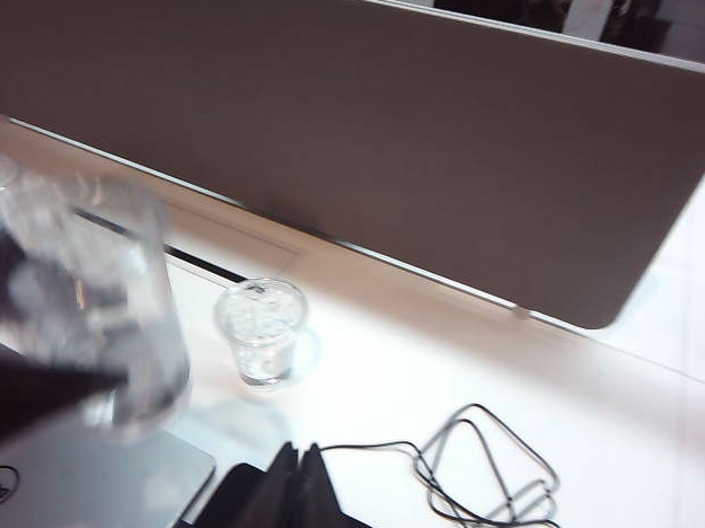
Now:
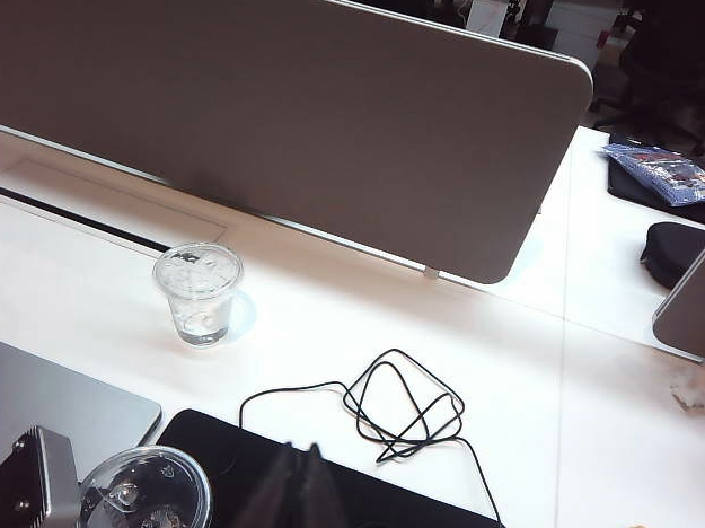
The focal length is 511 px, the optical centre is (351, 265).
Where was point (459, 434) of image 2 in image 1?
[550, 518]
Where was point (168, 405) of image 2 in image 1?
[223, 459]
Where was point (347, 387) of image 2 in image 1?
[419, 449]
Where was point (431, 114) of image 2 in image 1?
[527, 138]
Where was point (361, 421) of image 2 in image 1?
[434, 492]
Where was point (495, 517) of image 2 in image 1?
out of view
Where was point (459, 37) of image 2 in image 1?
[566, 50]
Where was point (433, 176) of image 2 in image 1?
[527, 207]
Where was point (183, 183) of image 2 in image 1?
[255, 205]
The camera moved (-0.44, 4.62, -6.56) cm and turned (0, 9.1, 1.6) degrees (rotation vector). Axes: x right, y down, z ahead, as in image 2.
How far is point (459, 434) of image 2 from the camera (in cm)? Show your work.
Same point in image 1: (550, 518)
Lens distortion: small
Corrected for the turn = (550, 518) rotated by (0, -9.1, -1.6) degrees = (468, 502)
Shift in y = 502 - 434 = 68 px
Pixels from centre = 502 - 265 = 237 px
Depth = (focal length * move down - pixels from centre * move ahead) / shift = (511 * 4.62 - 237 * (-6.56)) / 68 = (2360.82 - (-1554.72)) / 68 = 3915.54 / 68 = 57.6 cm
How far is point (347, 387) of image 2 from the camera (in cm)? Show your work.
Same point in image 1: (419, 449)
Lens distortion: small
Corrected for the turn = (419, 449) rotated by (0, -9.1, -1.6) degrees = (343, 446)
Shift in y = 446 - 387 = 59 px
Pixels from centre = 446 - 265 = 181 px
Depth = (focal length * move down - pixels from centre * move ahead) / shift = (511 * 4.62 - 181 * (-6.56)) / 59 = (2360.82 - (-1187.36)) / 59 = 3548.18 / 59 = 60.1 cm
